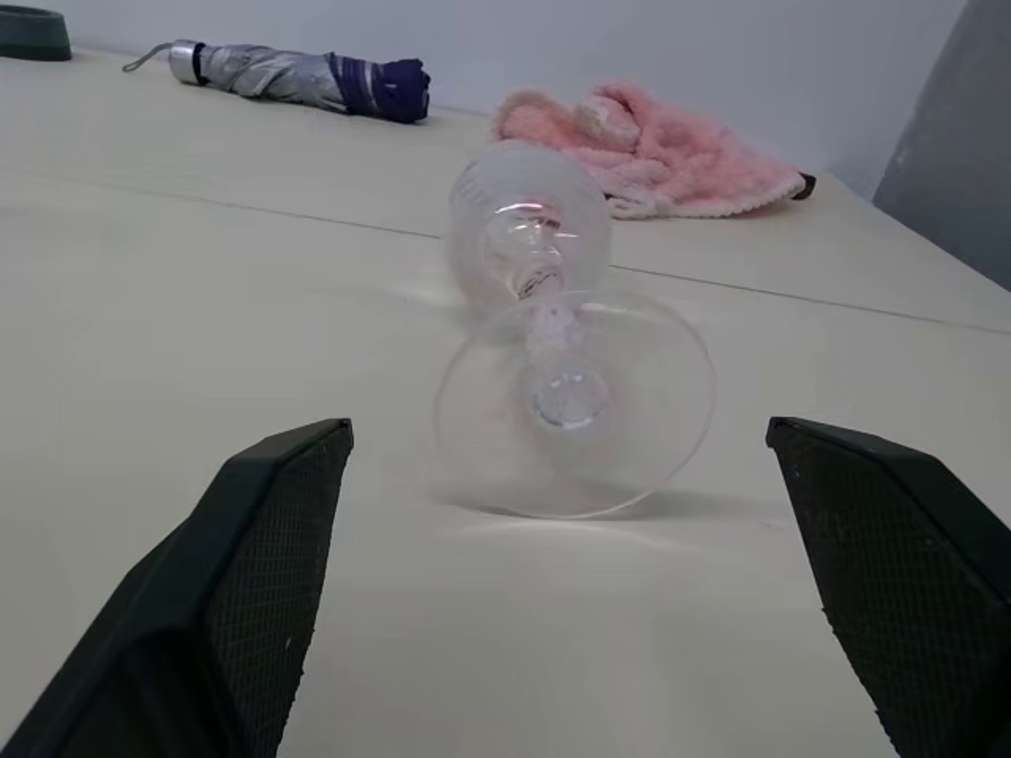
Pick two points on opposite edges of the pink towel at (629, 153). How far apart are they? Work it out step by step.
Actual size ≈ 21.0 cm
Edge pixels: (506, 100), (753, 208)
Size in pixels = √((753 − 506)² + (208 − 100)²) = 270 px
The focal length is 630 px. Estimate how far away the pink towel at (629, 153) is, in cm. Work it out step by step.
Distance from the camera = focal length × actual size / size in pixels = 630 × 21.0 / 270 = 49.0 cm
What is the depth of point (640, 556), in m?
0.17
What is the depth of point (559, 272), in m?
0.23
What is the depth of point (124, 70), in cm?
59.0
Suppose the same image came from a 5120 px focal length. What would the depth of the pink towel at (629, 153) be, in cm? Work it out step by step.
Distance from the camera = focal length × actual size / size in pixels = 5120 × 21.0 / 270 = 398.2 cm
